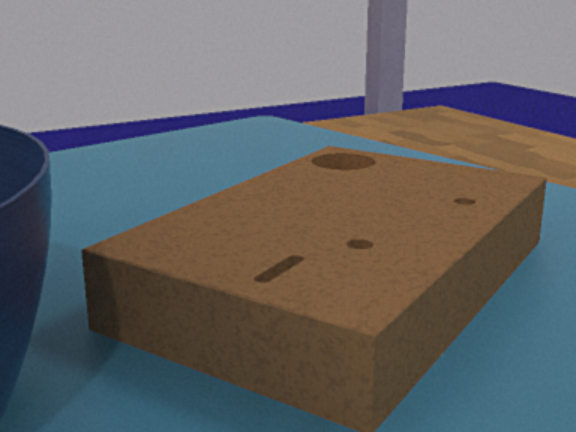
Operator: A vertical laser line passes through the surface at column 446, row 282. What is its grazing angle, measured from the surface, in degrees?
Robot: 1
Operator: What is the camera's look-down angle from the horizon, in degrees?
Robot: 19
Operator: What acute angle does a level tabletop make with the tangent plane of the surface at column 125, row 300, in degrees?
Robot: 90
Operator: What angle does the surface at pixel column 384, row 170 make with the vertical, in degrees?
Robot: 90
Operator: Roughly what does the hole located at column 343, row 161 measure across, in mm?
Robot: 27
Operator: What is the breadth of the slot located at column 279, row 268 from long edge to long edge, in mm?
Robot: 5
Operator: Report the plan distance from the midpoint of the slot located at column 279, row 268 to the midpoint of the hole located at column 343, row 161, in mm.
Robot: 114
